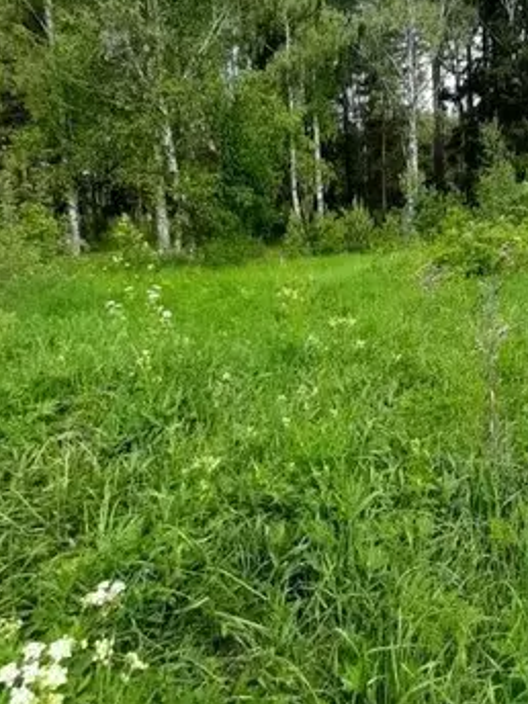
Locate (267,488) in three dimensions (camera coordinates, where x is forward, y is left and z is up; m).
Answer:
(2.92, -0.03, -0.58)

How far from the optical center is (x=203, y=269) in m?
13.3

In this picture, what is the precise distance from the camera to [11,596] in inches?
98.4

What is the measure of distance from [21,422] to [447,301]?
4447mm

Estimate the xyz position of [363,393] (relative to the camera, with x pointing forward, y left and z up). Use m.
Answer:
(3.80, -0.62, -0.21)

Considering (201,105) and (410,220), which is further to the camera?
(410,220)

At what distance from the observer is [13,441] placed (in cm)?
334

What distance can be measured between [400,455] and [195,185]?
45.1ft

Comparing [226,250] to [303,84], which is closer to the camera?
[226,250]

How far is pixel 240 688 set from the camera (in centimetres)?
212

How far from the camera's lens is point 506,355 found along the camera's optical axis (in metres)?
4.07

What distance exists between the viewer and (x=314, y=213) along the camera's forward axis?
2065 cm

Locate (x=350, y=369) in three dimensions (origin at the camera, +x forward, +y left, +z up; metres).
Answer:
(4.17, -0.60, -0.07)

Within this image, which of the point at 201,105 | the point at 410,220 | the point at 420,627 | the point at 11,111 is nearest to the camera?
the point at 420,627

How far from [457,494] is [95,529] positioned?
162cm

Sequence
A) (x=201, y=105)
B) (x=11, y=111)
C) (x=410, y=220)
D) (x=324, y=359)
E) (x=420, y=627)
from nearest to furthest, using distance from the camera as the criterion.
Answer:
(x=420, y=627), (x=324, y=359), (x=201, y=105), (x=410, y=220), (x=11, y=111)

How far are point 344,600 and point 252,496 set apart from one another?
2.22ft

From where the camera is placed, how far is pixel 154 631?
2370 mm

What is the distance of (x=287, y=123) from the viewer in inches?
710

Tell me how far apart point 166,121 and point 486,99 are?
12.0 m

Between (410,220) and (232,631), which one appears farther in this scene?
(410,220)

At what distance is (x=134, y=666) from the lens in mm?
1945

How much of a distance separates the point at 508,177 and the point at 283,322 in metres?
12.0
